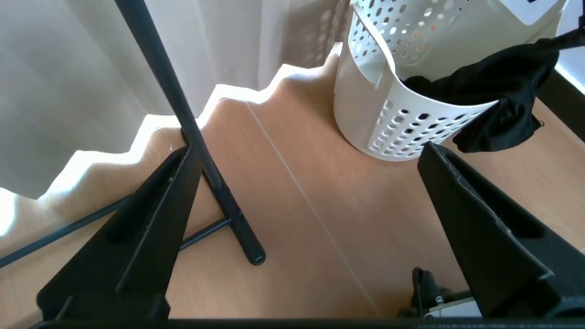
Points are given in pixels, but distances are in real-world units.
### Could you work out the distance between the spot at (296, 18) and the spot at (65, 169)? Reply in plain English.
Roughly 0.66 meters in a straight line.

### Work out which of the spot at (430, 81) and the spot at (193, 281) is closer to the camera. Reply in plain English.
The spot at (193, 281), by the look of it.

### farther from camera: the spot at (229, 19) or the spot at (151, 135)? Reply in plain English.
That's the spot at (151, 135).

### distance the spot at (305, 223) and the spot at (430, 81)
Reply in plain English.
Close to 0.55 meters.

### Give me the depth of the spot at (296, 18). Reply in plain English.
Estimated at 0.71 meters.

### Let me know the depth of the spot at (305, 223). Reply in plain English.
Maybe 0.73 meters.

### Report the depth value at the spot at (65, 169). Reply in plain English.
The camera is 0.71 meters from the spot at (65, 169).

